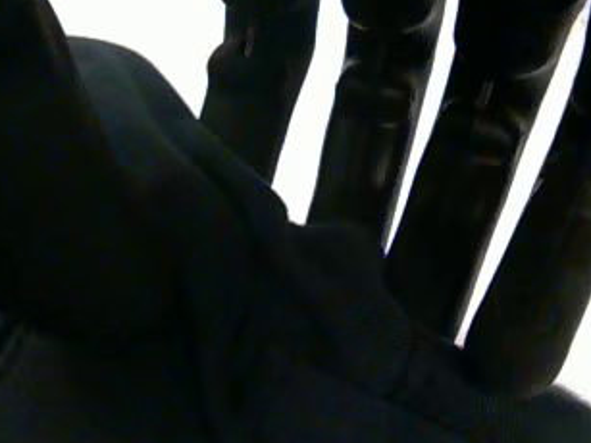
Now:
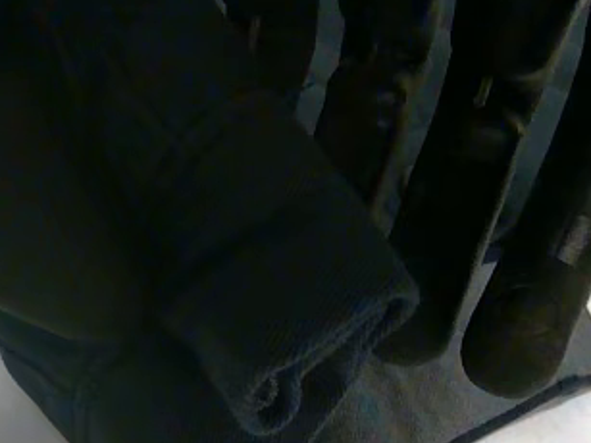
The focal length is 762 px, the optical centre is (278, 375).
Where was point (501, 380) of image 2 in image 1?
on the gripper
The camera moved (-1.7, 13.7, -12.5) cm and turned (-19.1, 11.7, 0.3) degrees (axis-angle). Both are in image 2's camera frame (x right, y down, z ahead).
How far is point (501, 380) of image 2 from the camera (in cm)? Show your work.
Same point in image 1: it moves with the camera, so can't triangulate
Depth ≈ 12.0 cm
